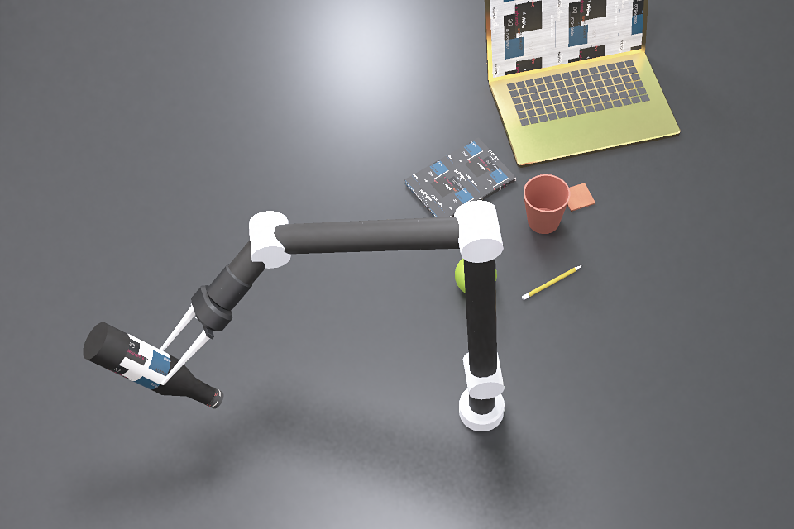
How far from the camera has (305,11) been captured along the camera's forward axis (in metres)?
2.733

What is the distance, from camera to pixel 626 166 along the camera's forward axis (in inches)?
97.68

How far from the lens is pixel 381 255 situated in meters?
2.385

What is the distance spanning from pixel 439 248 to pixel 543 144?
2.621ft

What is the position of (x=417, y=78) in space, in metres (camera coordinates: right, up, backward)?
(0.041, 0.379, -2.621)

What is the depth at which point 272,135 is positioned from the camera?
100.39 inches

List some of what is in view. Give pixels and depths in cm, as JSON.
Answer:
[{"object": "bottle", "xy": [145, 364], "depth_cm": 191.0}, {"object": "laptop", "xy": [573, 78], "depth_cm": 259.2}]

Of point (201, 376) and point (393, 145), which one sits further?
point (393, 145)

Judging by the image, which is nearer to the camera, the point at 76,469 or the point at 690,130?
the point at 76,469

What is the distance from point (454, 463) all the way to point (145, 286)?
0.662m

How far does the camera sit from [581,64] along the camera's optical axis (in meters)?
2.611

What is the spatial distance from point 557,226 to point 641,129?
0.289 meters

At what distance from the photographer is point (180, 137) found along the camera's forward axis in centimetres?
255.4

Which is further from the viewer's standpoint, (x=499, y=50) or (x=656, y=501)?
(x=499, y=50)

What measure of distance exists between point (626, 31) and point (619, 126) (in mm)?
206

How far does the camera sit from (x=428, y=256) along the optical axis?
7.810ft

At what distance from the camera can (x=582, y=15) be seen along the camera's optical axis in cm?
253.3

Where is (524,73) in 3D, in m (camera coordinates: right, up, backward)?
(0.257, 0.384, -2.599)
